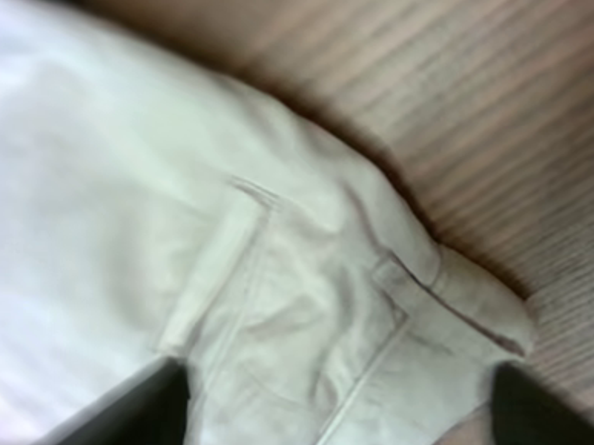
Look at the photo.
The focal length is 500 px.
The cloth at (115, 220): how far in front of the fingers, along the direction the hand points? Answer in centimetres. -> 11 centimetres
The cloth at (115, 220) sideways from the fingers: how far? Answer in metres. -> 0.09 metres to the left
